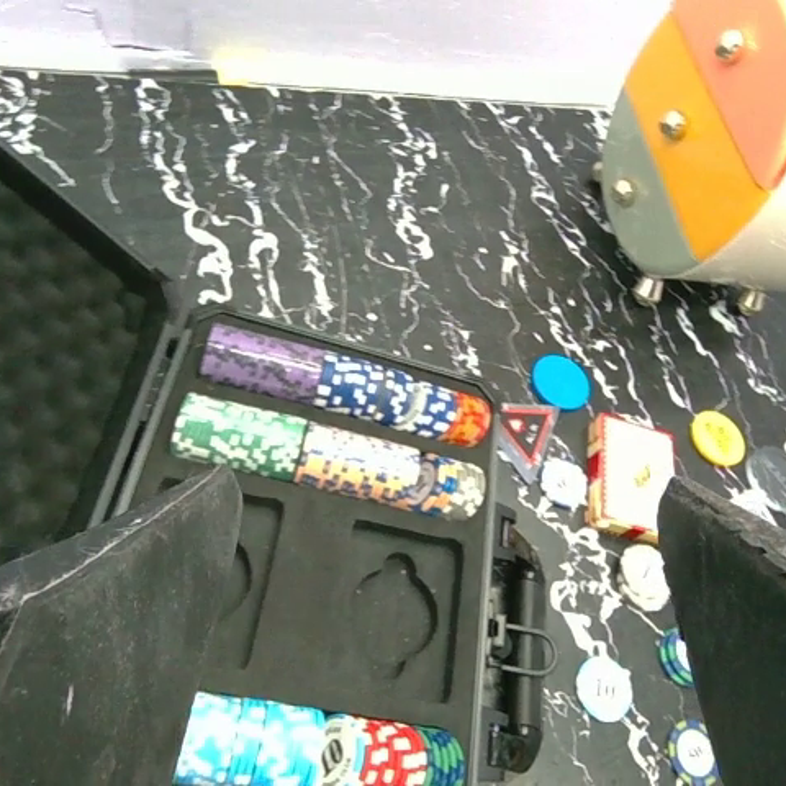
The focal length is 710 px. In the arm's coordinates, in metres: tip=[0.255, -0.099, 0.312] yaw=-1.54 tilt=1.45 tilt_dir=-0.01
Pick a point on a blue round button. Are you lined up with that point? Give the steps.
Blue round button: pixel (560, 377)
Where the gripper would land if it went straight down: (266, 690)
Offset right in the image ≈ 0.204 m
Offset up in the image ≈ 0.260 m
Image right, in the arm's axes = (cos(yaw), sin(yaw)) = (cos(-1.54), sin(-1.54)) = (0.031, -1.000)
Image up, in the arm's axes = (-sin(yaw), cos(yaw)) = (1.000, 0.031)
Move = offset right × image right + offset up × image up = 0.204 × (0.031, -1.000) + 0.260 × (1.000, 0.031) = (0.266, -0.196) m
Goal = tip + move = (0.255, -0.099) + (0.266, -0.196) = (0.521, -0.295) m
Distance to move = √(0.266² + (-0.196)²) = 0.330 m
Lined up (within 0.02 m)? 0.330 ≥ 0.02, so no
